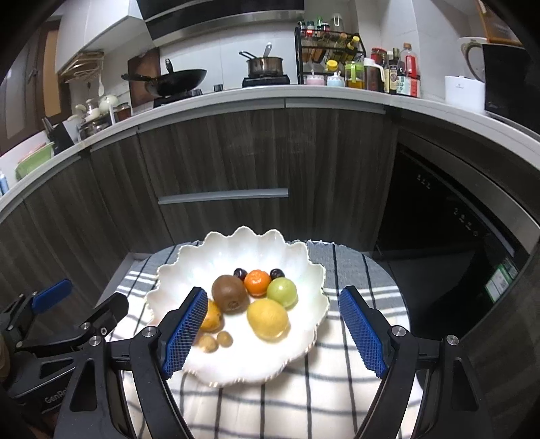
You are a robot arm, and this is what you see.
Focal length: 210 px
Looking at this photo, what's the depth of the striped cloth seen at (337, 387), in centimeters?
around 21.6 cm
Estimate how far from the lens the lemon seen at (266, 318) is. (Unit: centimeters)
around 26.4 cm
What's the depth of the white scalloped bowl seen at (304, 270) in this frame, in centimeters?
around 33.8 cm
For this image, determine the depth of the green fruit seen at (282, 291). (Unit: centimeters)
around 30.1 cm
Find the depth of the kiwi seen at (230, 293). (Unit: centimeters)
around 30.3 cm
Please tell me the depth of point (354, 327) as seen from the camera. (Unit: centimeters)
around 9.2 cm
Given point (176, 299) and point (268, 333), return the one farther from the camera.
point (176, 299)
